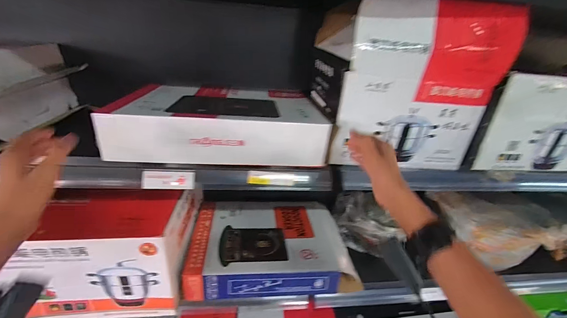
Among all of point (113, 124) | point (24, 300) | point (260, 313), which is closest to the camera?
point (24, 300)

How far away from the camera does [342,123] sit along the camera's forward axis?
22.68 inches

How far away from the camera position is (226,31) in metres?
0.951

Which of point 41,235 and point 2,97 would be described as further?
point 2,97

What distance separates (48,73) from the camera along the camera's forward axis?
2.201 feet

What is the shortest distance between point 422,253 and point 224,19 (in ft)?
3.020

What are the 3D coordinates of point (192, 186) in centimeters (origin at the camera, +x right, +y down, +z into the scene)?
(-18.5, 5.6, 54.8)

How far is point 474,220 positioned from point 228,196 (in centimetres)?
82.0

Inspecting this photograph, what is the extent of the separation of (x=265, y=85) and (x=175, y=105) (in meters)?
0.524

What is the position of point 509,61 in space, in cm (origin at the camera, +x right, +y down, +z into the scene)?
(43.3, -18.8, 51.8)

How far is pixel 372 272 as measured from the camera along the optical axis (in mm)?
900

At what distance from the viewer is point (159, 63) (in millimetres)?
944

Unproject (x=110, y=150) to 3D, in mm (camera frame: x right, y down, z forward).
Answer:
(-319, -15, 499)

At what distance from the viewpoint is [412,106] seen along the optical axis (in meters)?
0.570

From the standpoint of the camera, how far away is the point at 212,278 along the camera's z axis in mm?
692

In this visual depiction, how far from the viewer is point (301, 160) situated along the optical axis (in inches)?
21.17

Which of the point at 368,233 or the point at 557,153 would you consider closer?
the point at 557,153

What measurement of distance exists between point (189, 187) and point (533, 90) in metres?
0.735

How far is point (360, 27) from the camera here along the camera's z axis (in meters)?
0.492

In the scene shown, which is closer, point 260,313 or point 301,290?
point 301,290

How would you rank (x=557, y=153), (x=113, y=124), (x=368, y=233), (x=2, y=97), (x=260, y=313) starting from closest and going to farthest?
(x=113, y=124) → (x=2, y=97) → (x=557, y=153) → (x=368, y=233) → (x=260, y=313)

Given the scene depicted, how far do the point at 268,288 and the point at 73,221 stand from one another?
1.563 ft

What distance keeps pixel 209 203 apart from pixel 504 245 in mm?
973
